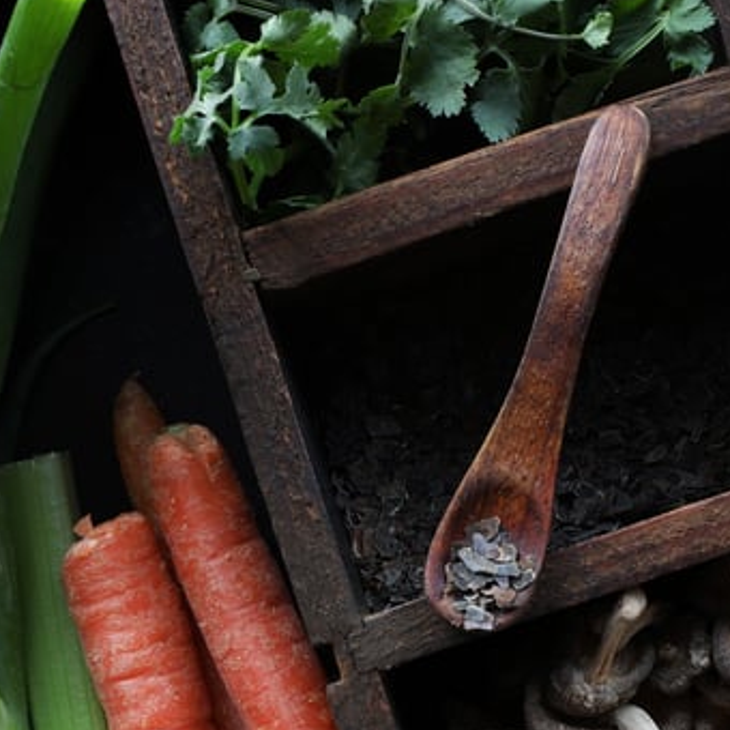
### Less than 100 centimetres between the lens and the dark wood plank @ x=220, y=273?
Yes.

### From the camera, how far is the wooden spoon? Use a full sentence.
The wooden spoon has a depth from the camera of 45.2 centimetres.

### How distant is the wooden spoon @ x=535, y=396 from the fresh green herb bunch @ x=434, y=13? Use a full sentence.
In the real scene, the fresh green herb bunch @ x=434, y=13 and the wooden spoon @ x=535, y=396 are separated by 7.2 centimetres, point to point.

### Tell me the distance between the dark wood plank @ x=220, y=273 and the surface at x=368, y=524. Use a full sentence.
The straight-line distance between the dark wood plank @ x=220, y=273 and the surface at x=368, y=524 is 5.6 centimetres.

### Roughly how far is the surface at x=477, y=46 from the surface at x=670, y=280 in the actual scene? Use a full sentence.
The distance of the surface at x=477, y=46 from the surface at x=670, y=280 is about 6.0 centimetres.

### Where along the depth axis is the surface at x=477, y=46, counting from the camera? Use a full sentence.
In this image, the depth of the surface at x=477, y=46 is roughly 46.9 centimetres.

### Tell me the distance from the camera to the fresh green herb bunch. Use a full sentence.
The camera is separated from the fresh green herb bunch by 45.8 centimetres.

